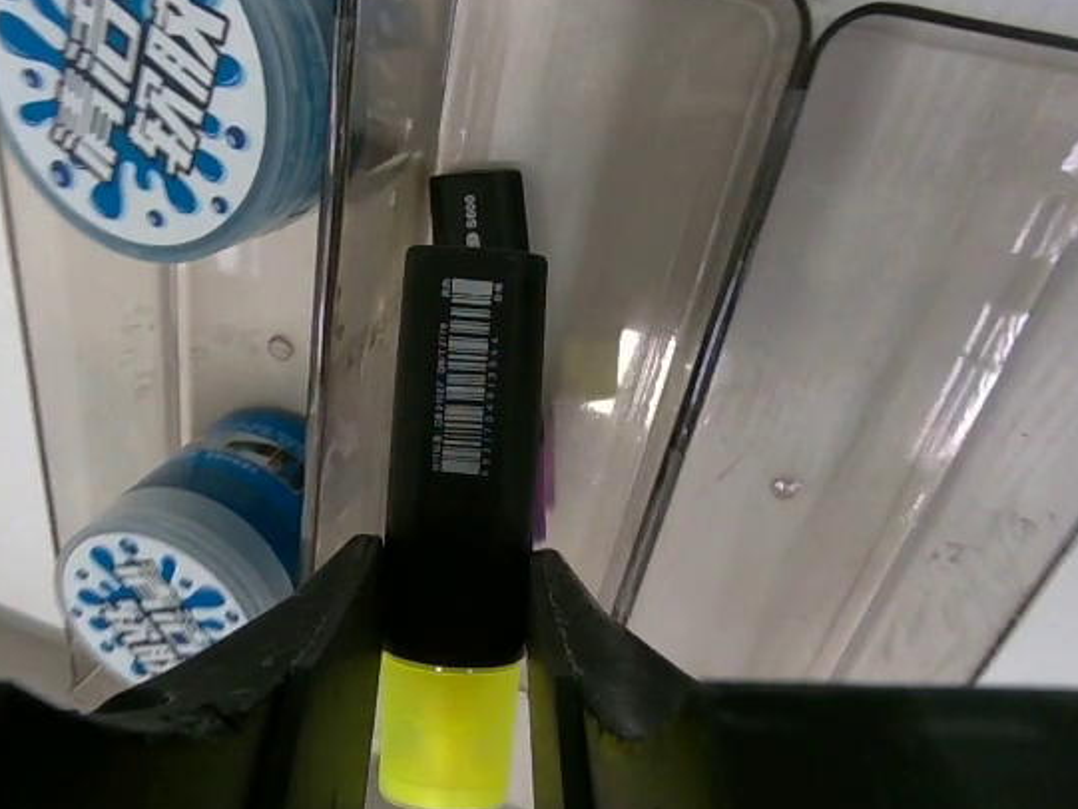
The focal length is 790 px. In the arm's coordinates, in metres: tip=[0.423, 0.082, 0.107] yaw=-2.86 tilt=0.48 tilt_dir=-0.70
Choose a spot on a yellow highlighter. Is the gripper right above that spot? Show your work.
Yellow highlighter: pixel (467, 387)
Going straight down, the gripper lands at: (456, 562)
Offset right in the image ≈ 0.001 m
Offset up in the image ≈ 0.034 m
Image right, in the arm's axes = (cos(yaw), sin(yaw)) = (cos(-2.86), sin(-2.86)) = (-0.961, -0.278)
Image up, in the arm's axes = (-sin(yaw), cos(yaw)) = (0.278, -0.961)
Move = offset right × image right + offset up × image up = 0.001 × (-0.961, -0.278) + 0.034 × (0.278, -0.961) = (0.008, -0.033) m
Target = tip + move = (0.423, 0.082) + (0.008, -0.033) = (0.431, 0.049) m
Length of the move = √(0.008² + (-0.033)²) = 0.034 m
Lined up (within 0.02 m)? 0.034 ≥ 0.02, so no
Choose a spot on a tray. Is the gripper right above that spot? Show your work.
Tray: pixel (885, 387)
Going straight down, the gripper lands at: (456, 562)
Offset right in the image ≈ 0.086 m
Offset up in the image ≈ 0.010 m
Image right, in the arm's axes = (cos(yaw), sin(yaw)) = (cos(-2.86), sin(-2.86)) = (-0.961, -0.278)
Image up, in the arm's axes = (-sin(yaw), cos(yaw)) = (0.278, -0.961)
Move = offset right × image right + offset up × image up = 0.086 × (-0.961, -0.278) + 0.010 × (0.278, -0.961) = (-0.080, -0.034) m
Target = tip + move = (0.423, 0.082) + (-0.080, -0.034) = (0.343, 0.048) m
Length of the move = √((-0.080)² + (-0.034)²) = 0.087 m
Lined up (within 0.02 m)? 0.087 ≥ 0.02, so no
